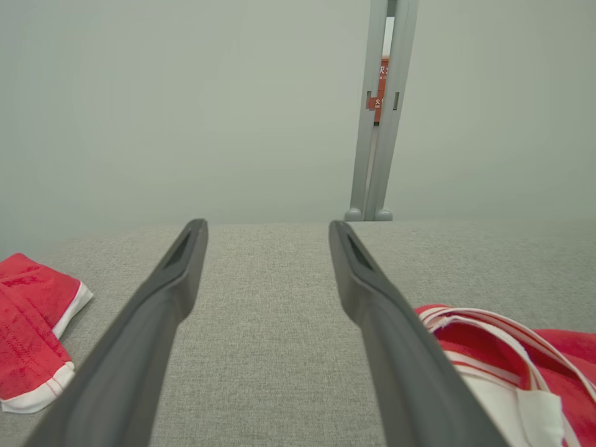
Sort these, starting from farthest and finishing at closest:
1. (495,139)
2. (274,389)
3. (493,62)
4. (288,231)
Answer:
(495,139)
(493,62)
(288,231)
(274,389)

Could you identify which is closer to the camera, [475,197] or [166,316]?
[166,316]

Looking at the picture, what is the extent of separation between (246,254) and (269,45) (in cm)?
43.1

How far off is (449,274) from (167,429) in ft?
0.92

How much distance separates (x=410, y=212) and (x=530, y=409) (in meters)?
0.63

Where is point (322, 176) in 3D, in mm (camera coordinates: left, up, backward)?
(-54, 108, -698)

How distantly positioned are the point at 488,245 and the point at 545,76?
1.561 ft

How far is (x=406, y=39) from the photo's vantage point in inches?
22.55

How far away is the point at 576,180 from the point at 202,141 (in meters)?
0.85

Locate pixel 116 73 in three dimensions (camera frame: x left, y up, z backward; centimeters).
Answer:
(36.0, 30.1, -55.0)

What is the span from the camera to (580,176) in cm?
73.7

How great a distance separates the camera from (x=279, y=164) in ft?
2.21

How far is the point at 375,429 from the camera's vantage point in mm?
191

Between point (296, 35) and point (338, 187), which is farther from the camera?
point (338, 187)

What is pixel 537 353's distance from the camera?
0.636 feet

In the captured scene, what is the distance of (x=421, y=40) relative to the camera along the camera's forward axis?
1.887 ft

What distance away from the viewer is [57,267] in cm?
31.9

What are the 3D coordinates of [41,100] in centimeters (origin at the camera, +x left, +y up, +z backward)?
(53.6, 26.0, -55.4)

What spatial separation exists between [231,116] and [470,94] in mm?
478

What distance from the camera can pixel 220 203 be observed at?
2.328 ft

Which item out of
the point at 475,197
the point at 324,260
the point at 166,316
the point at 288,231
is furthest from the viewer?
the point at 475,197

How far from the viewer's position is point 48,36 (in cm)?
50.1

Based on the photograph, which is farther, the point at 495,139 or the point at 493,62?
the point at 495,139
